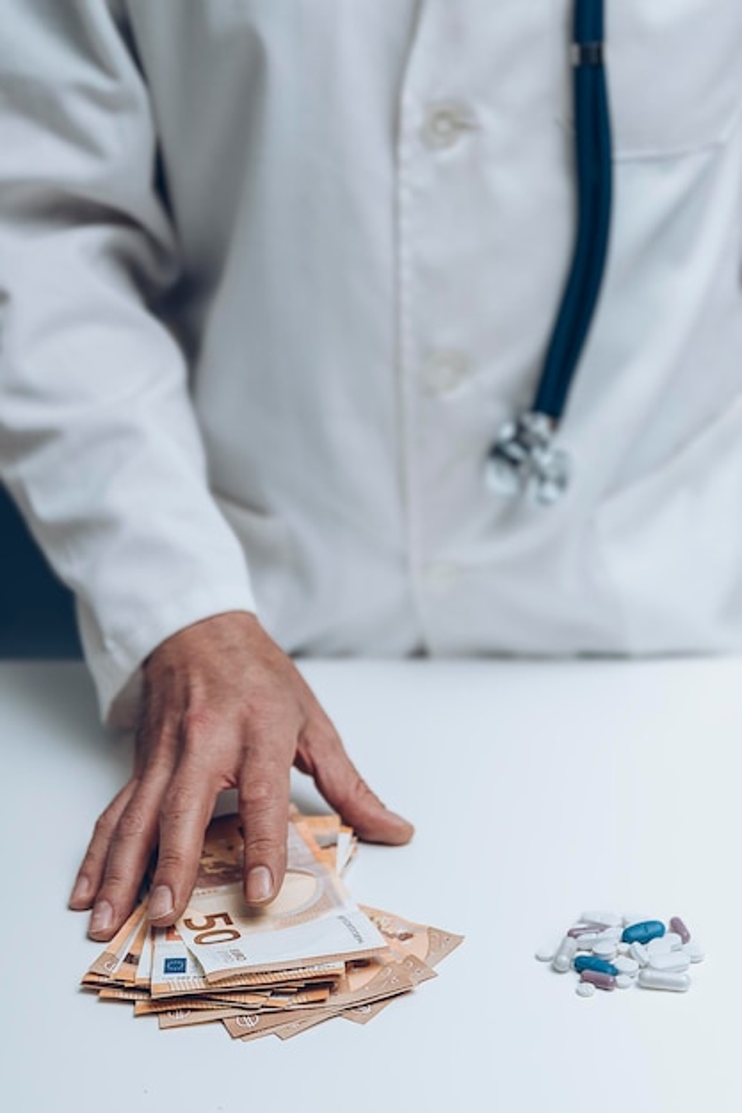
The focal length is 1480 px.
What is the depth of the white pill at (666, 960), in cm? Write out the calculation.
Edge pixels: (648, 962), (690, 961)
True size ≈ 2.4 cm
Size in the image = √((690 - 648)² + (962 - 961)²) = 42 px
Depth = focal length × true size / size in the image = 1480 × 2.4 / 42 = 84.6 cm
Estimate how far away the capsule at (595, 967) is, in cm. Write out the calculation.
Edge pixels: (573, 963), (616, 968)
True size ≈ 2.5 cm
Size in the image = √((616 - 573)² + (968 - 963)²) = 43 px
Depth = focal length × true size / size in the image = 1480 × 2.5 / 43 = 86.0 cm
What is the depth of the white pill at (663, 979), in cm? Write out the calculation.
Edge pixels: (637, 978), (690, 983)
True size ≈ 3.0 cm
Size in the image = √((690 - 637)² + (983 - 978)²) = 53 px
Depth = focal length × true size / size in the image = 1480 × 3.0 / 53 = 83.8 cm
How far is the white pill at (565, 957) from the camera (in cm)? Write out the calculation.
Edge pixels: (569, 935), (559, 973)
True size ≈ 2.2 cm
Size in the image = √((569 - 559)² + (973 - 935)²) = 39 px
Depth = focal length × true size / size in the image = 1480 × 2.2 / 39 = 83.5 cm
